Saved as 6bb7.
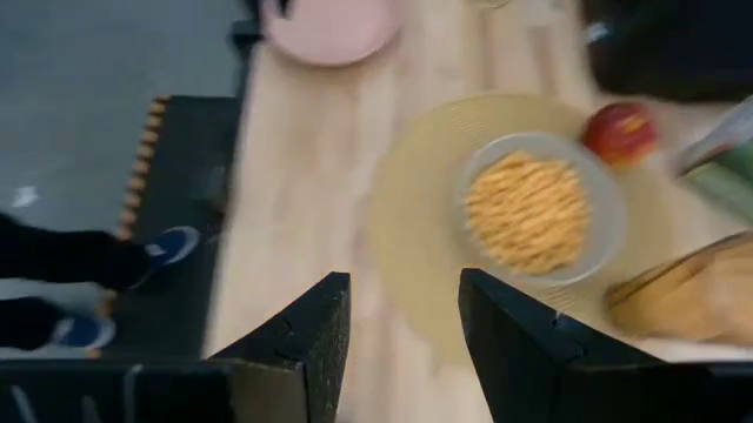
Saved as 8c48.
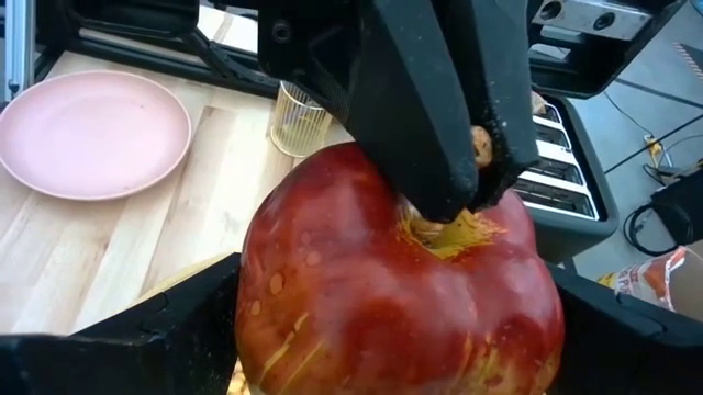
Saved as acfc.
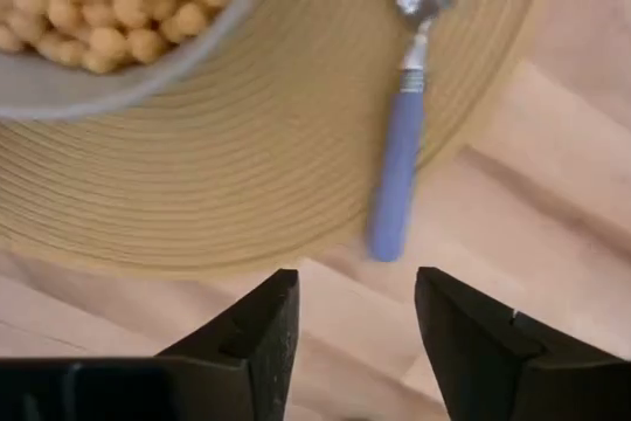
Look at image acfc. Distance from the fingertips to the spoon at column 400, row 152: 3.4 inches.
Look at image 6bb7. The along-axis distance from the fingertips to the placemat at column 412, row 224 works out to 12.9 inches.
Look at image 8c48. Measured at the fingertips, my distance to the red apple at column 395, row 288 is 1.9 inches.
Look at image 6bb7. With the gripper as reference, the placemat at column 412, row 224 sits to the right.
